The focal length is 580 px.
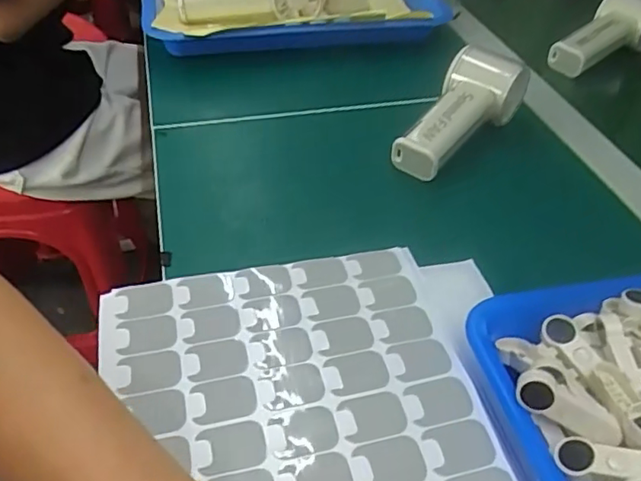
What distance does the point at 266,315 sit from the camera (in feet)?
1.151

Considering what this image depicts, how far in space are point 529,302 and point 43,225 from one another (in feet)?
2.598

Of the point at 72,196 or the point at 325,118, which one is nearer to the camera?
the point at 325,118

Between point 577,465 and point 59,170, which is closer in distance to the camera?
point 577,465

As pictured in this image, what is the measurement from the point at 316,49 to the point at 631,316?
42.6cm

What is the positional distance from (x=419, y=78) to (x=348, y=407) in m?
0.539

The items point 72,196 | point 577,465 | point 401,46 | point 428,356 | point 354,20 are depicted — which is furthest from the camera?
point 72,196

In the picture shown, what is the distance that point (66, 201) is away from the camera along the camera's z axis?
88.9 centimetres

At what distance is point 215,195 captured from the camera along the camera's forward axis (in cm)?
60.6

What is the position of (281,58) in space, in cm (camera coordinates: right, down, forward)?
(-4.2, -19.7, 63.1)

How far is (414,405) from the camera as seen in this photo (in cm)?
31.1

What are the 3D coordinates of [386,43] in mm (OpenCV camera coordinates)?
(74, -220, 652)

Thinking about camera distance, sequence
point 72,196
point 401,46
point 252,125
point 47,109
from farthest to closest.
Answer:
point 72,196 > point 47,109 > point 401,46 > point 252,125

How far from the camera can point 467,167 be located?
0.602 metres

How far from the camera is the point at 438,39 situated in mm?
681

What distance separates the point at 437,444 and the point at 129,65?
95.7 centimetres

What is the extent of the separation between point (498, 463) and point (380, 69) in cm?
52.9

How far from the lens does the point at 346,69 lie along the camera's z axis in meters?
0.693

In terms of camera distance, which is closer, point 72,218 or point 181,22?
point 181,22

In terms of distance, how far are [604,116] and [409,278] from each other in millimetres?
470

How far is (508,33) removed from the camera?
93.7cm

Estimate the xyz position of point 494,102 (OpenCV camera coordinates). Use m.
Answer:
(0.147, -0.117, 0.493)

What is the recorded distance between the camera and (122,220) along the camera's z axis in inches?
50.42
